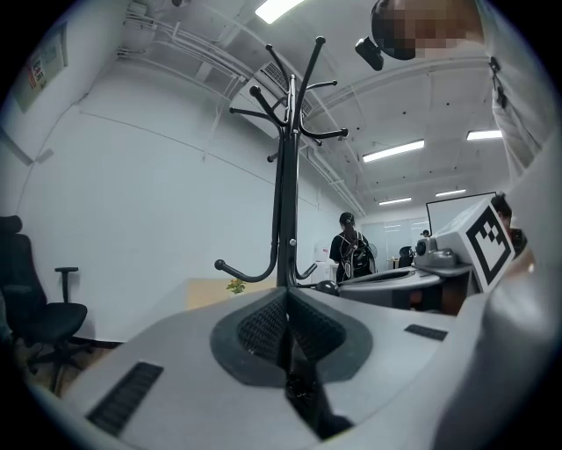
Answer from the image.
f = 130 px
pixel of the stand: (286, 185)
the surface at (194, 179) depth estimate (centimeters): 120
